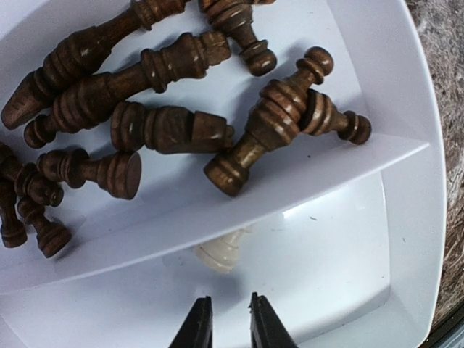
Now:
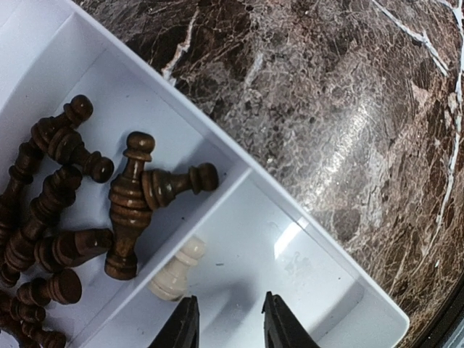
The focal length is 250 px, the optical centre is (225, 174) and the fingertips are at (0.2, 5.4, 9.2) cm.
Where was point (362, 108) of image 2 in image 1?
out of view
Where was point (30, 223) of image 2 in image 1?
[129, 74]
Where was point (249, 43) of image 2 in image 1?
[419, 7]
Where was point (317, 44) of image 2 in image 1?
[458, 39]
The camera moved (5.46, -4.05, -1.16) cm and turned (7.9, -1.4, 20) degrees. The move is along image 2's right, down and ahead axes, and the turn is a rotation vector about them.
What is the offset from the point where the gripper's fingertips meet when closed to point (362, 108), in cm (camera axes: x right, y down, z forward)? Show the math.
Match in image 1: out of view, so can't triangulate
Estimated depth: about 10.3 cm
Right of the camera: about 6.5 cm
Down from the camera: about -3.2 cm
From the fingertips = (right, down, depth) - fingertips = (6.5, -3.2, 10.3) - (0.2, 5.4, 9.2) = (6.3, -8.6, 1.1) cm
Would closing now pinch that exact spot? no
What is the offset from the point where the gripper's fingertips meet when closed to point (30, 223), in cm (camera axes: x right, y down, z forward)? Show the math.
Match in image 1: (129, 74)
Lens distortion: too large to triangulate
Estimated depth: about 8.5 cm
Right of the camera: about -8.6 cm
Down from the camera: about 2.1 cm
From the fingertips = (right, down, depth) - fingertips = (-8.6, 2.1, 8.5) - (0.2, 5.4, 9.2) = (-8.8, -3.3, -0.7) cm
Would closing now pinch that exact spot? no
